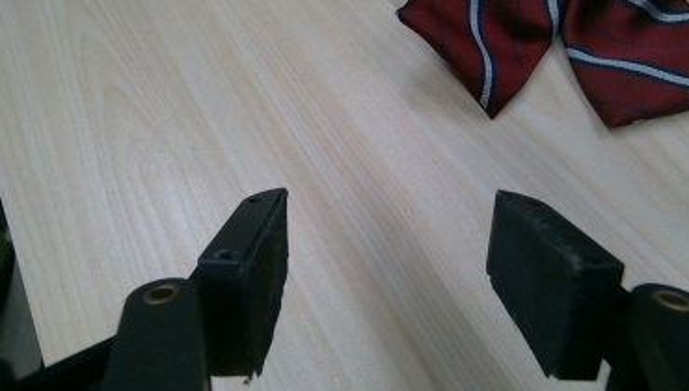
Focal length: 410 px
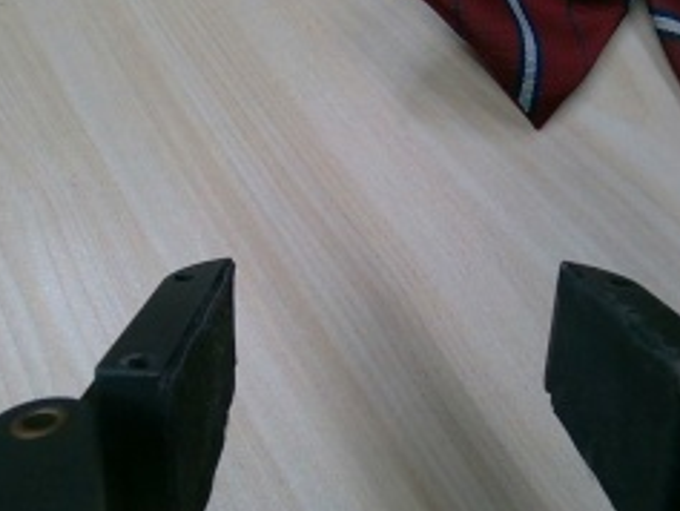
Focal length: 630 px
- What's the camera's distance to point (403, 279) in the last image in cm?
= 16.5
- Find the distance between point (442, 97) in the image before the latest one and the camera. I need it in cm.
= 18.2
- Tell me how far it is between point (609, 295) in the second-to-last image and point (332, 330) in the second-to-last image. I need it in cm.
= 10.9
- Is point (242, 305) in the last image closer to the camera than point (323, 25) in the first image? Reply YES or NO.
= YES
